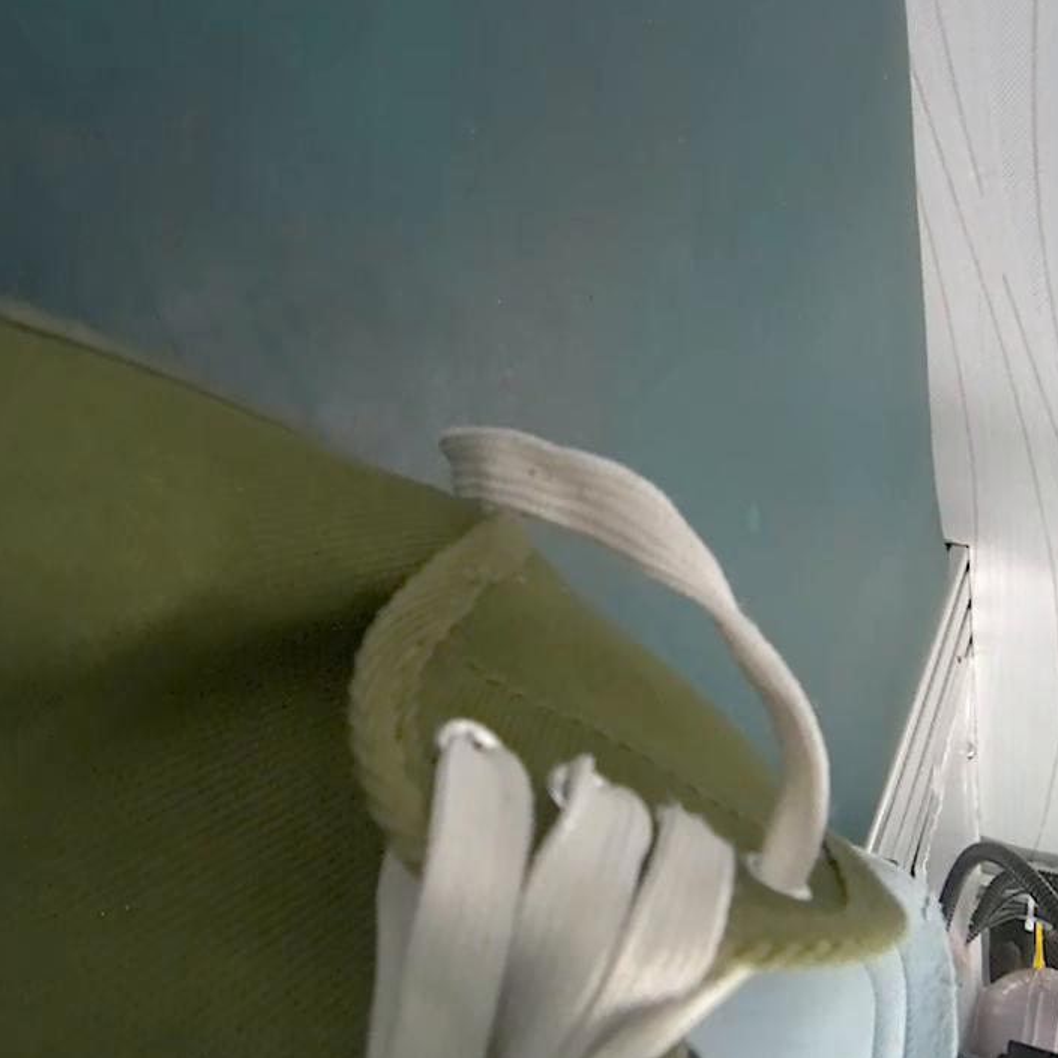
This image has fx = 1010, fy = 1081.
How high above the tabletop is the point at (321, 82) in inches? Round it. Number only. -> 0
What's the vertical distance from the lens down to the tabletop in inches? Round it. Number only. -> 5
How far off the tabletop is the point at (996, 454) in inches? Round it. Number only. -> 1
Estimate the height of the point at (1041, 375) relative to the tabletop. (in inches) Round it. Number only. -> 2
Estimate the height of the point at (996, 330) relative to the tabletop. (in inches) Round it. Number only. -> 1
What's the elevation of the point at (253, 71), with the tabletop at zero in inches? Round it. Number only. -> 0
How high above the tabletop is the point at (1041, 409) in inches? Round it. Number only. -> 2
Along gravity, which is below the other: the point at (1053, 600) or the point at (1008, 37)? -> point at (1008, 37)
